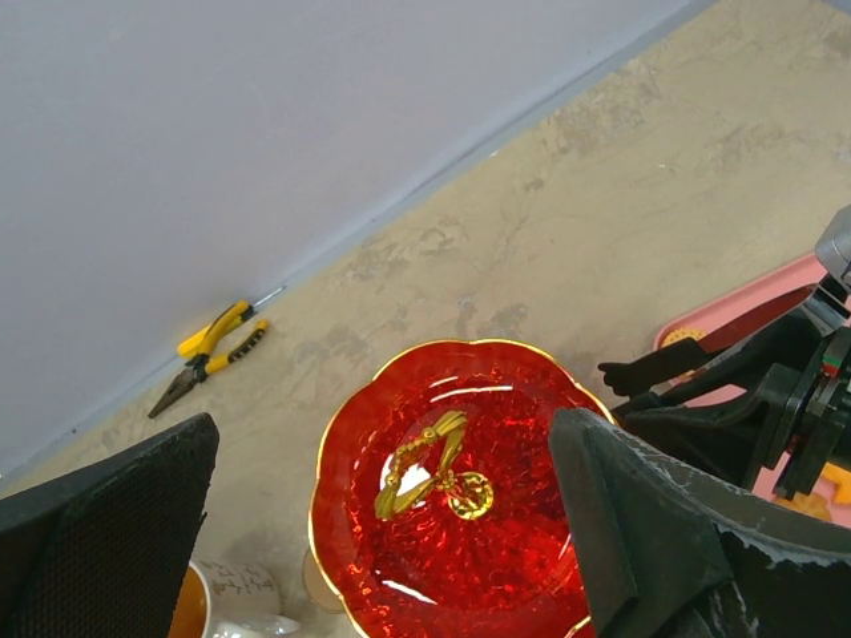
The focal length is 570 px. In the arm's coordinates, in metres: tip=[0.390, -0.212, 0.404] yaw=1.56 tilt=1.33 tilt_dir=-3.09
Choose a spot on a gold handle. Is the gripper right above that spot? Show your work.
Gold handle: pixel (467, 492)
Spot straight below the gripper: (480, 518)
Offset right in the picture ≈ -0.006 m
Offset up in the picture ≈ 0.012 m
Picture right, in the arm's axes = (cos(yaw), sin(yaw)) = (cos(1.56), sin(1.56)) = (0.011, 1.000)
Picture up, in the arm's axes = (-sin(yaw), cos(yaw)) = (-1.000, 0.011)
Move = offset right × picture right + offset up × picture up = -0.006 × (0.011, 1.000) + 0.012 × (-1.000, 0.011) = (-0.012, -0.006) m
New position = tip + move = (0.390, -0.212) + (-0.012, -0.006) = (0.378, -0.218) m
Length of the move = √((-0.012)² + (-0.006)²) = 0.013 m
Lined up (within 0.02 m)? 0.013 < 0.02, so yes
